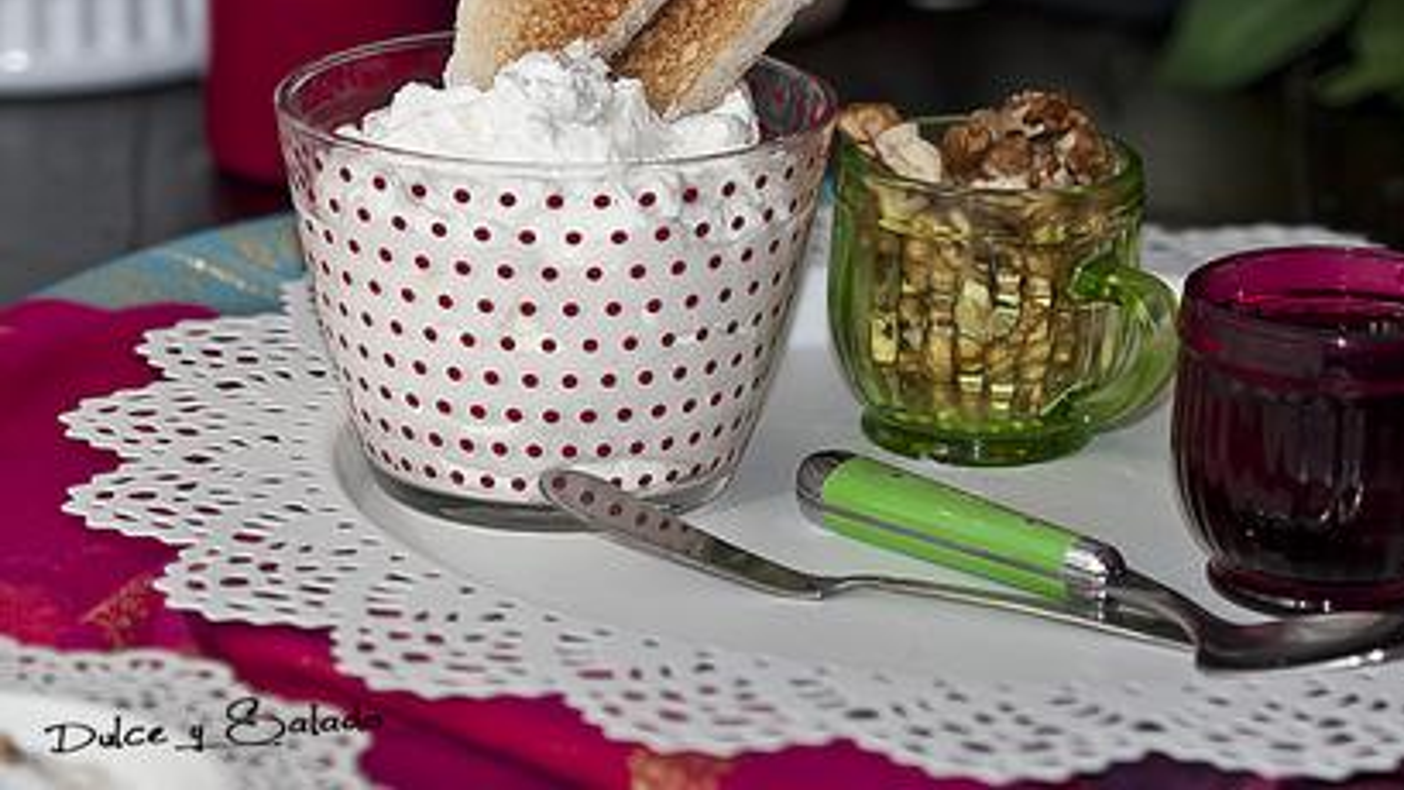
> For this image, determine the depth of the polka dot glass jar.
A: 13 inches
B: 24 inches
C: 82 inches
D: 45 inches
D
> Tell me the distance from the viewpoint to the spoon with green handle.
A: 44 inches
B: 24 inches
C: 13 inches
D: 7 inches
A
> Estimate the camera's range to the red glass mug at (1350, 431).
A: 29 inches
B: 65 inches
C: 43 inches
D: 19 inches
C
> I'd like the distance from the camera to the green glass cup at (993, 310).
A: 26 inches
B: 87 inches
C: 47 inches
C
> Find the depth of the spot at (1261, 417).
A: 155 inches
B: 82 inches
C: 44 inches
C
> What distance is the spot at (791, 578) from the camera at?
A: 129 inches
B: 76 inches
C: 26 inches
D: 44 inches
D
> What distance is the spot at (1234, 362) from the camera at?
A: 109 inches
B: 69 inches
C: 44 inches
D: 28 inches
C
> In this photo, does the spot at (1230, 403) lie less than 100 inches from the point the shot was taken from?
A: No
B: Yes
B
